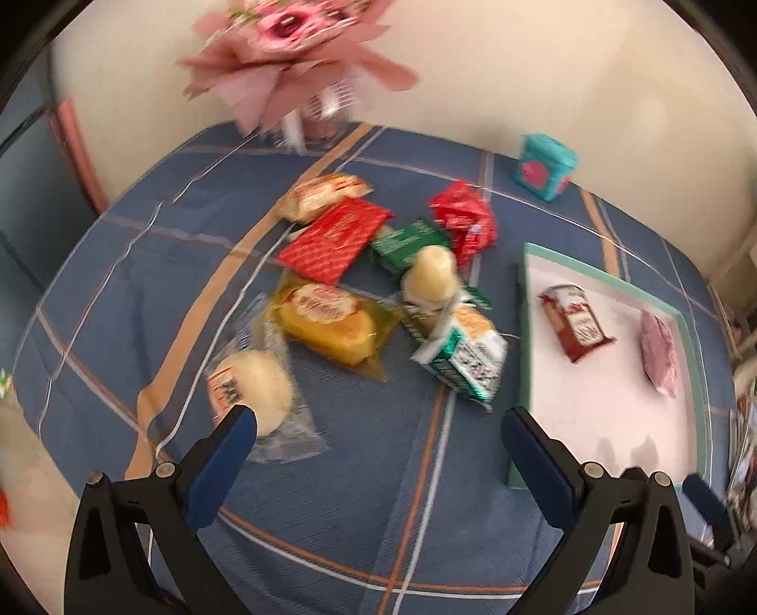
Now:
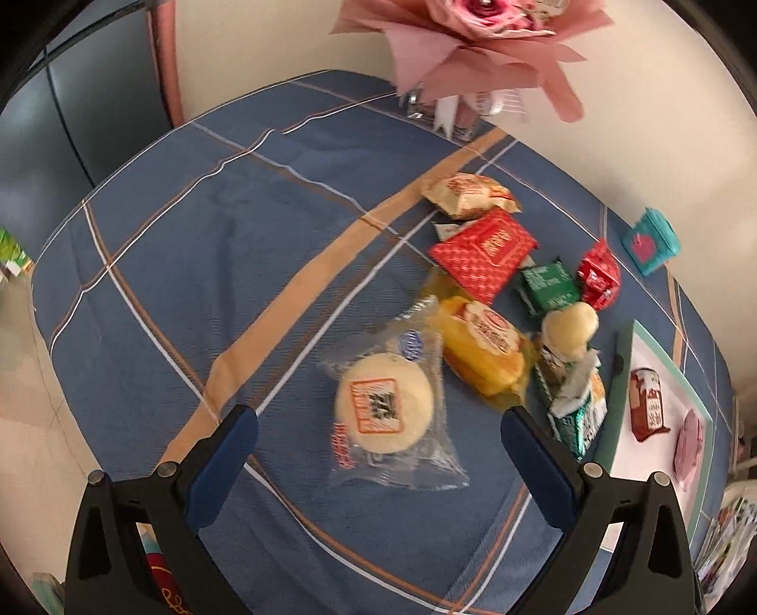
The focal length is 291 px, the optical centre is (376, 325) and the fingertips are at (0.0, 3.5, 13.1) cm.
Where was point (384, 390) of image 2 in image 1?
[228, 377]
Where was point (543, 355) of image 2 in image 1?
[408, 310]
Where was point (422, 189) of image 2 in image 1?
[277, 209]
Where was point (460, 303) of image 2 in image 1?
[291, 291]
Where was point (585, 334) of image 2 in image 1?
[438, 275]
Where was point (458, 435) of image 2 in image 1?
[331, 407]
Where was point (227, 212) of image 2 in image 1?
[136, 283]
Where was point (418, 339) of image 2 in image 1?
[247, 332]
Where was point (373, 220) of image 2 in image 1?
[238, 252]
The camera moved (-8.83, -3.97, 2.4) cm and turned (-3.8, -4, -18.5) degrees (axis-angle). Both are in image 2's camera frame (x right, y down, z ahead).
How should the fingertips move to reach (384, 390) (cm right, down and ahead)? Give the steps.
In image 1: (228, 377)
Lens distortion: too large to triangulate
Depth ≈ 14.5 cm
Right of the camera = (x - centre x) × depth / focal length = (384 - 376) × 14.5 / 291 = 0.4 cm
Down from the camera = (y - centre y) × depth / focal length = (390 - 325) × 14.5 / 291 = 3.2 cm
Offset = (right, down, depth) - fingertips = (0.4, 3.2, 14.5) - (0.0, 3.5, 13.1) = (0.4, -0.3, 1.4) cm
Between the fingers? maybe
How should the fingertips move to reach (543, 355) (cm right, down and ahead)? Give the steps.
In image 1: (408, 310)
Lens distortion: too large to triangulate
Depth ≈ 20.6 cm
Right of the camera ≈ 13.5 cm
Down from the camera ≈ 2.4 cm
Offset = (right, down, depth) - fingertips = (13.5, 2.4, 20.6) - (0.0, 3.5, 13.1) = (13.5, -1.1, 7.5) cm
Between the fingers? no
